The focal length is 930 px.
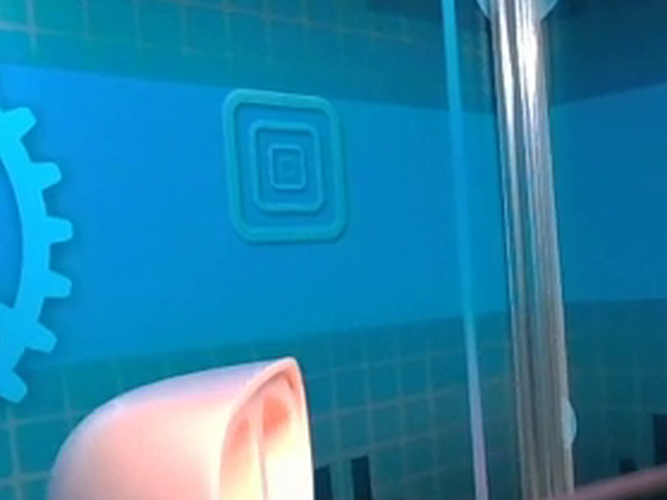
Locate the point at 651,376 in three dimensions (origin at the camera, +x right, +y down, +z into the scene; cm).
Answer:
(29.3, 11.6, 82.9)

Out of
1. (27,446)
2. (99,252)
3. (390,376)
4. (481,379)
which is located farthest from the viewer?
(481,379)

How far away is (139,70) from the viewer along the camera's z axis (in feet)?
2.20

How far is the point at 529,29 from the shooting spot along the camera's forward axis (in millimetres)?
904

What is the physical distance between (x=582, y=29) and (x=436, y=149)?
18.1 cm

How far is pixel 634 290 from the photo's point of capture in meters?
0.84

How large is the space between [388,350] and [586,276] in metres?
0.22

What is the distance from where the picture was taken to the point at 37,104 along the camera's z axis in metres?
0.62

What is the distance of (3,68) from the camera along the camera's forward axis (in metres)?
0.61

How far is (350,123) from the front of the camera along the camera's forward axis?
79.4 cm

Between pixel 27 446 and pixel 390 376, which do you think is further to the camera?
pixel 390 376

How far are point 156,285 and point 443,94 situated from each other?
35.1 cm

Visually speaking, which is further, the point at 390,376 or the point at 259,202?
the point at 390,376

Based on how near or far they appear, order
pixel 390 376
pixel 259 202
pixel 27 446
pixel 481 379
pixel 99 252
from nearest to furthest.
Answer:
pixel 27 446
pixel 99 252
pixel 259 202
pixel 390 376
pixel 481 379

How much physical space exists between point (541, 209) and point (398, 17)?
0.23m

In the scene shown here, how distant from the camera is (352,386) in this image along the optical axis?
2.529 feet

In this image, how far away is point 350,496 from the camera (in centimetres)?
76.1

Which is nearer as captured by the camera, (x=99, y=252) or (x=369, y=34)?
(x=99, y=252)

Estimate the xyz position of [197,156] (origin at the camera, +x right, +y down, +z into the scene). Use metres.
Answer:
(-0.097, -0.066, 0.695)

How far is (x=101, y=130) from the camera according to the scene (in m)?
0.65

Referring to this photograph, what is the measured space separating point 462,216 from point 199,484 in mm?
827

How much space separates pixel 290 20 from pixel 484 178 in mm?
252

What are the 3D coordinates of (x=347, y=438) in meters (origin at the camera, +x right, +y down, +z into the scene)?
(0.013, 0.157, 0.764)
